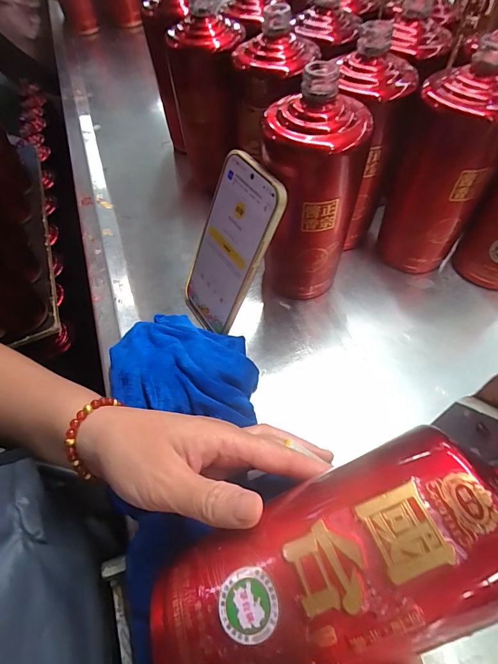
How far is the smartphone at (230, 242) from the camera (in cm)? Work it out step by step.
Edges: (260, 165), (205, 329)
Physical size parallel to the image plane ≈ 15.6 cm
Size in the image = √((260 − 205)² + (329 − 165)²) = 173 px
Focal length ≈ 370 px
Distance = focal length × physical size / size in the image = 370 × 15.6 / 173 = 33.4 cm
